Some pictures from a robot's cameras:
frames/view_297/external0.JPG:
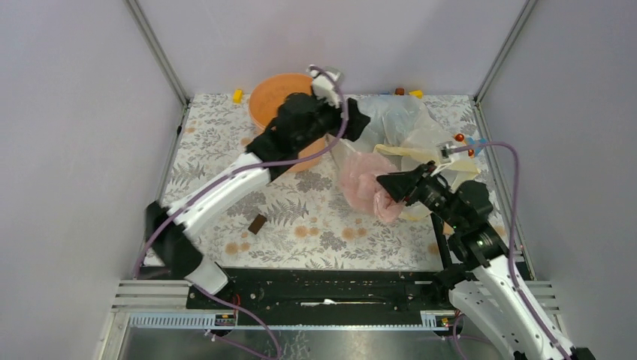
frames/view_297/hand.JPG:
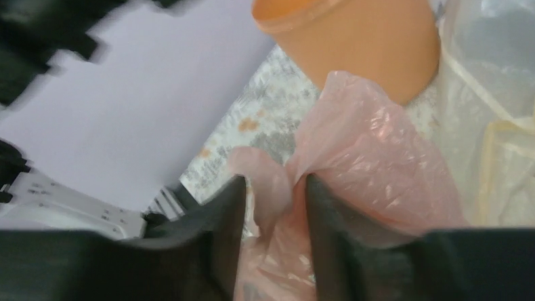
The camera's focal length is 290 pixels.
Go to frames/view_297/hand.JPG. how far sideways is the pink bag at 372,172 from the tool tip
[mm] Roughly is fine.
right 52

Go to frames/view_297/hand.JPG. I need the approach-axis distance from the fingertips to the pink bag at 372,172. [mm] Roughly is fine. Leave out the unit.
6

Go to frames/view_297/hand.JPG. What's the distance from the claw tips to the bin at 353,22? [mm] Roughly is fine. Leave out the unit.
283

